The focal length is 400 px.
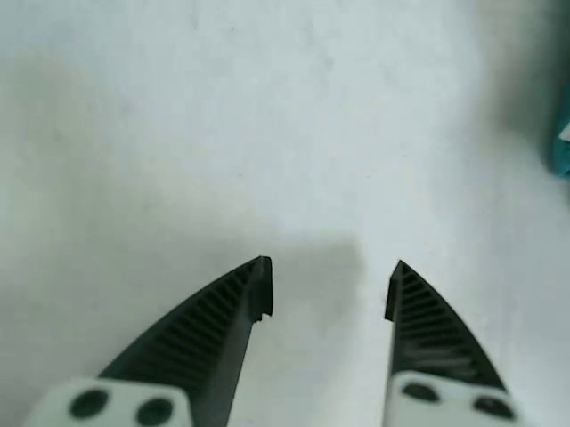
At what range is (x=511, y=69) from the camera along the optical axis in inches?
6.54

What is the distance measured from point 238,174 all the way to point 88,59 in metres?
0.07

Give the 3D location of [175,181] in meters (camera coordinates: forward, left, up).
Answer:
(0.156, 0.046, 0.012)

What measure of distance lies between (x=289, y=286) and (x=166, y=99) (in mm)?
88

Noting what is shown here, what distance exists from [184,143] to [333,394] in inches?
4.41

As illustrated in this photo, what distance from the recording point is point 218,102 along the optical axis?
0.526ft

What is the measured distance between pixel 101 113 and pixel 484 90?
15.3cm

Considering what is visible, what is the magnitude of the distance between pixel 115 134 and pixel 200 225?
49 mm

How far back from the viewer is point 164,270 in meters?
0.15

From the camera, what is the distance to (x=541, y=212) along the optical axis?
6.32 inches

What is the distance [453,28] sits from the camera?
0.17 m

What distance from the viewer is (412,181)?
0.526 feet

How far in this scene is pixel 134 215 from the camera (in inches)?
6.08

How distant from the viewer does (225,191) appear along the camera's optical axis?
157 millimetres

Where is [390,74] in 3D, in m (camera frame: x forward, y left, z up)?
(0.164, -0.039, 0.057)

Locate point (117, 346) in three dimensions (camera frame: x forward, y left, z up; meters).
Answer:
(0.149, 0.065, -0.049)

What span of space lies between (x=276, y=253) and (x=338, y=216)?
0.093 feet

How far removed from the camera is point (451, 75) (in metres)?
0.17
